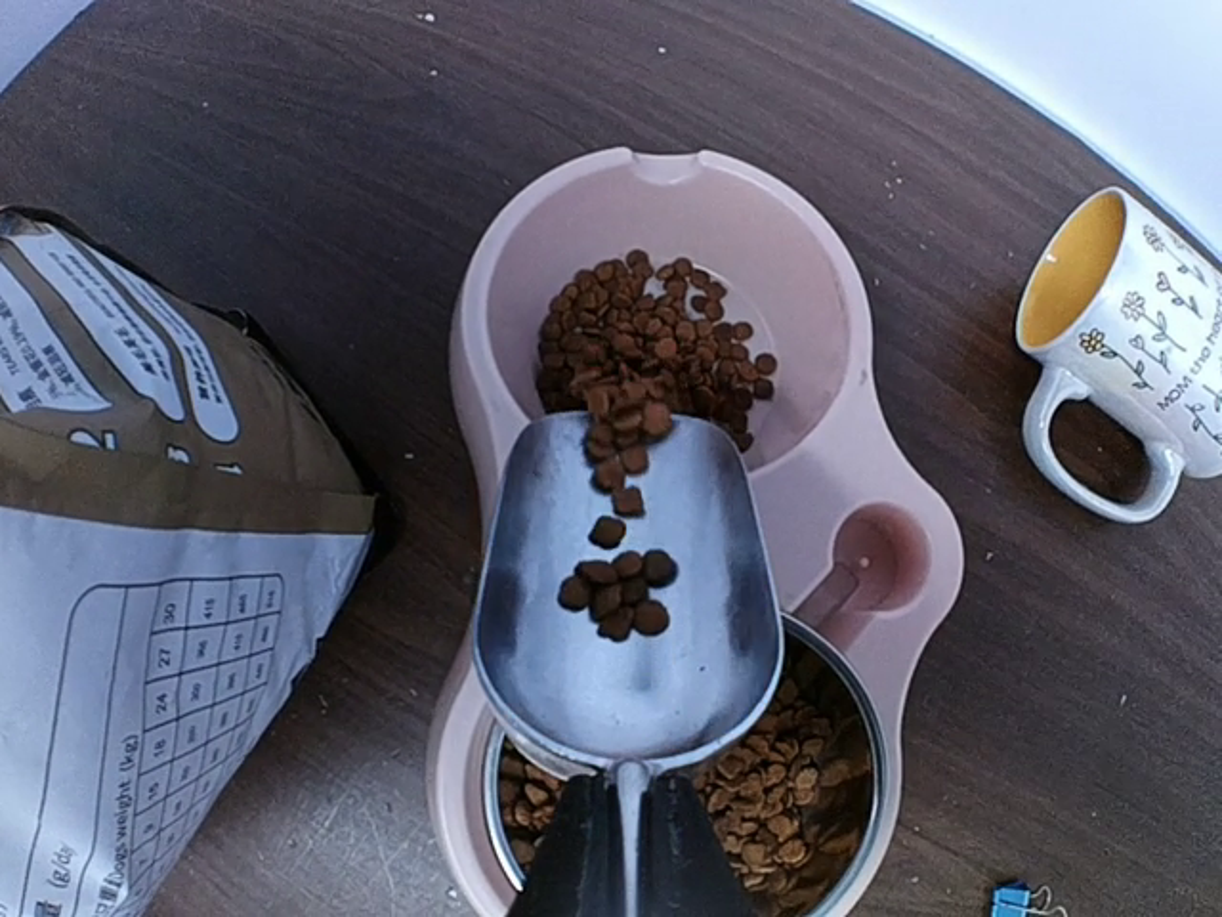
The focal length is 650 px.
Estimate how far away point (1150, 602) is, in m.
0.235
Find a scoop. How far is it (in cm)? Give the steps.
Pixel: (638, 707)
Edge pixels: (473, 659), (779, 671)
Apparent size = √((779 - 473)² + (671 - 659)²) = 306 px
Physical size ≈ 5.4 cm
Distance from the camera = focal length · physical size / apparent size = 650 · 5.4 / 306 = 11.5 cm
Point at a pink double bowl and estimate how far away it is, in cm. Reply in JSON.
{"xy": [863, 539], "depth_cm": 19.6}
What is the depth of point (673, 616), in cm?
11.6
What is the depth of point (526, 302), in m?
0.231
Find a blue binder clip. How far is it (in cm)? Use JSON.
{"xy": [1012, 893], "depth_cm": 19.1}
